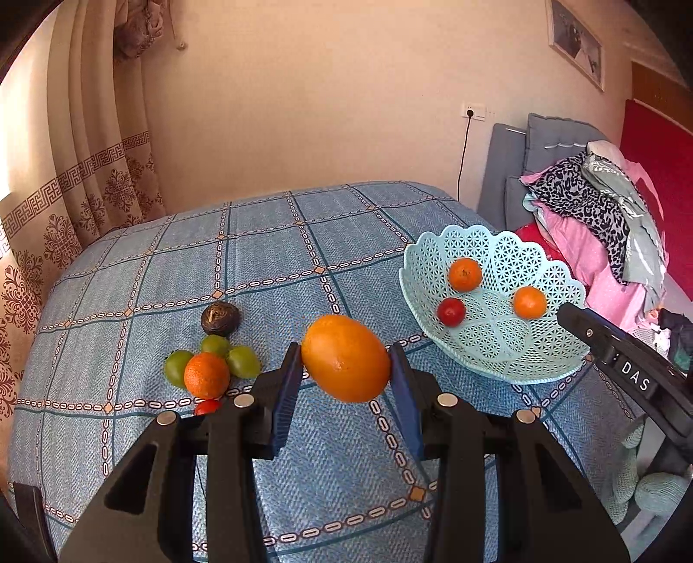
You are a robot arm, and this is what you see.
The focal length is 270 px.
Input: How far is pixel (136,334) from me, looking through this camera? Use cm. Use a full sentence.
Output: Along the camera's viewing axis, pixel (136,334) is 22.7 cm out.
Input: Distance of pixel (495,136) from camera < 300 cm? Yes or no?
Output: Yes.
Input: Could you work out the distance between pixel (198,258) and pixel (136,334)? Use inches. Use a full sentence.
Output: A string stretched from pixel (198,258) to pixel (136,334) would measure 5.6 in.
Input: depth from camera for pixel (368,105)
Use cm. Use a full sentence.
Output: Pixel (368,105) has a depth from the camera of 96.5 cm.
